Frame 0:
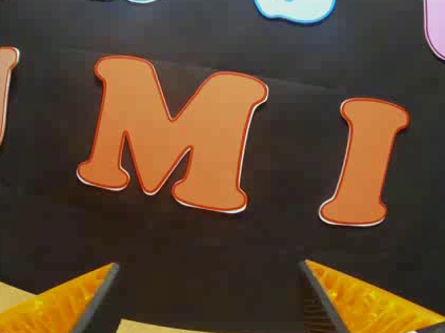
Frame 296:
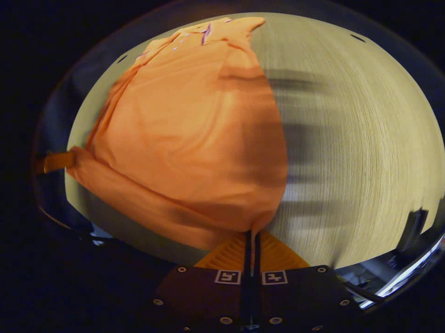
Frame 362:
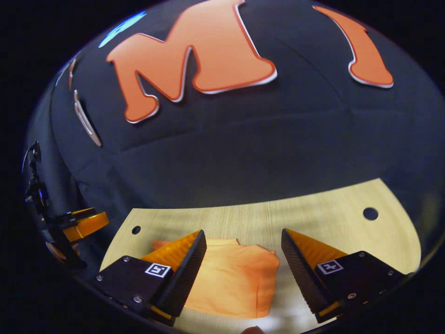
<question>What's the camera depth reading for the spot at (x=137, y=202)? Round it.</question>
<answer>62 centimeters.</answer>
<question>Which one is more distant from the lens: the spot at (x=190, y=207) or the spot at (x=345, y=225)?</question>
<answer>The spot at (x=190, y=207).</answer>
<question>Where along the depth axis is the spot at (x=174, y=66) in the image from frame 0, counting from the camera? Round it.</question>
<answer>67 centimeters.</answer>
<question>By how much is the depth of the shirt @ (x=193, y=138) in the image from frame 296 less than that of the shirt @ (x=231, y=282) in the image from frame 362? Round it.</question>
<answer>10 centimeters.</answer>
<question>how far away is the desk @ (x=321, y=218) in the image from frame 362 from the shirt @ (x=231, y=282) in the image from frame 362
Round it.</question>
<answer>31 centimeters.</answer>
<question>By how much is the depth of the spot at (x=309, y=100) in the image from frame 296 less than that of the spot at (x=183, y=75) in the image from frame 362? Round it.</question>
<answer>10 centimeters.</answer>
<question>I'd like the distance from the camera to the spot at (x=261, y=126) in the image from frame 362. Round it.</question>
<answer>28 centimeters.</answer>
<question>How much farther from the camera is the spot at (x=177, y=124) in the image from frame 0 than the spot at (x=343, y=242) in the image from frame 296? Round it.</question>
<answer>57 centimeters.</answer>
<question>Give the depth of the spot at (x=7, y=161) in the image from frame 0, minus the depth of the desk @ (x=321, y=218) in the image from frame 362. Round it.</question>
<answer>37 centimeters.</answer>
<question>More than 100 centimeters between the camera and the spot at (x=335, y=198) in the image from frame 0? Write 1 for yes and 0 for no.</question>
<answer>0</answer>
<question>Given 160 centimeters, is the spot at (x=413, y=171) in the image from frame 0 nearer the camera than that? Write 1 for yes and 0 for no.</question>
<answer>1</answer>
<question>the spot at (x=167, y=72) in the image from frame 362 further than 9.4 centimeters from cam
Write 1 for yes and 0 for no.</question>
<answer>1</answer>
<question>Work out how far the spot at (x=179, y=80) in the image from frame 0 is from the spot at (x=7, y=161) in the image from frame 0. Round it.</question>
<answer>47 centimeters.</answer>
